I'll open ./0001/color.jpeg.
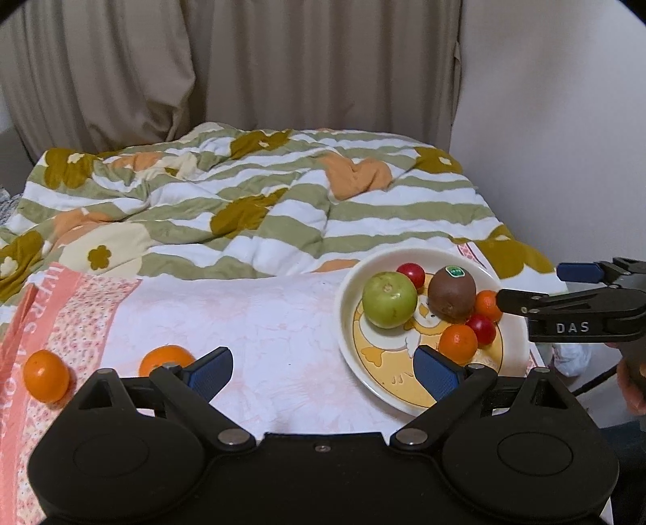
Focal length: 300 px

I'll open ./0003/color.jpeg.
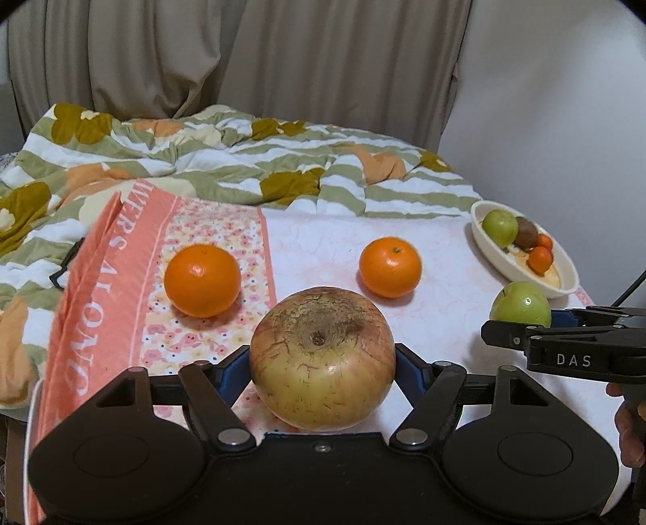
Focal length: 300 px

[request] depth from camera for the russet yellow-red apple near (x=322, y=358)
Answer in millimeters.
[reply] Approximately 117 millimeters
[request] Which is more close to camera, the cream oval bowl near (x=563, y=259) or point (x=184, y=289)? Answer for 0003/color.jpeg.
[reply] Point (x=184, y=289)
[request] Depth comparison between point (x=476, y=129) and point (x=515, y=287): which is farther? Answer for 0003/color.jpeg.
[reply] Point (x=476, y=129)
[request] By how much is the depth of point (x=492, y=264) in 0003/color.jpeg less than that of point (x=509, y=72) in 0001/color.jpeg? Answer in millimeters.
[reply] 326 millimeters
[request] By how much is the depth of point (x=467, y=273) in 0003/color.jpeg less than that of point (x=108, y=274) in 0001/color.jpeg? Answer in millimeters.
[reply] 250 millimeters
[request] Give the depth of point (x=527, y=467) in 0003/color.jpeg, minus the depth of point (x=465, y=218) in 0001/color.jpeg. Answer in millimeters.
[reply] -688 millimeters
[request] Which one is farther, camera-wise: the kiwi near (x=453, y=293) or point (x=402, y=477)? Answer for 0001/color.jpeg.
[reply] The kiwi near (x=453, y=293)
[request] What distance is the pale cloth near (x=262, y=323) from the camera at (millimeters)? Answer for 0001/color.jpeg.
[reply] Approximately 299 millimeters
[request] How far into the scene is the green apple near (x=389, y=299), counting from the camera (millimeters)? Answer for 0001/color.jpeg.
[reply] Approximately 263 millimeters
